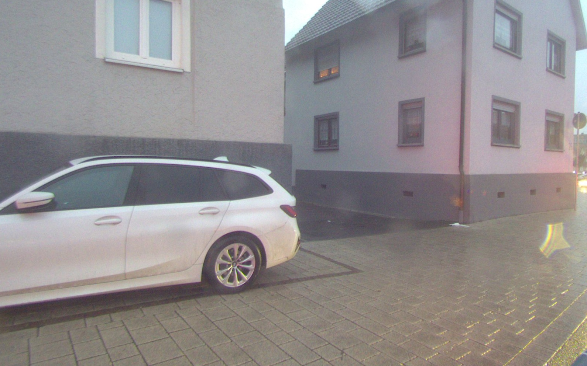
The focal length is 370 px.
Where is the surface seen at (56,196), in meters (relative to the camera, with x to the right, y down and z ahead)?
(-2.03, 0.11, 3.19)

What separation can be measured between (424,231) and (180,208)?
6.25 metres

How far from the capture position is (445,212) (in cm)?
1046

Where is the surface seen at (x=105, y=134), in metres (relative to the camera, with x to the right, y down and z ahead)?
(-2.69, -0.67, 5.29)

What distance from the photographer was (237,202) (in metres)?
4.13

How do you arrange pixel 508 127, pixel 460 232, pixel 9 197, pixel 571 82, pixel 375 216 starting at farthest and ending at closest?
pixel 571 82, pixel 508 127, pixel 375 216, pixel 460 232, pixel 9 197

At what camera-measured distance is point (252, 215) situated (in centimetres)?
417

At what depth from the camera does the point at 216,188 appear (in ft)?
13.1

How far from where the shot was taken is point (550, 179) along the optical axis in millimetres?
12873

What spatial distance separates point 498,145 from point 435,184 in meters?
2.19

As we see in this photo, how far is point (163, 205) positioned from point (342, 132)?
11.2m

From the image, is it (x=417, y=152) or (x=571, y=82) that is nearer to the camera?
(x=417, y=152)

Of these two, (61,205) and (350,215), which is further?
(350,215)

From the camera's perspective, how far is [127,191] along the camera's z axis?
3609 millimetres

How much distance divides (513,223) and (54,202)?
10205 millimetres

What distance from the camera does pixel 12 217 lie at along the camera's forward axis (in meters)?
3.10

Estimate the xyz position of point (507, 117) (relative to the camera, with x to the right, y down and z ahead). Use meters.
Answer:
(6.94, -2.04, 11.68)

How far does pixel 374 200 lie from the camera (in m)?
12.7

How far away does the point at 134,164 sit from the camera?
12.3ft

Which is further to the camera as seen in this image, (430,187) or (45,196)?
(430,187)

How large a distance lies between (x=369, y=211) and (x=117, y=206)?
10293 mm

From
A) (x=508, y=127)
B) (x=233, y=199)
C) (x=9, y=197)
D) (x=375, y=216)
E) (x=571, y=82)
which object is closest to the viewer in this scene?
(x=9, y=197)

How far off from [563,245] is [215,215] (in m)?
7.12
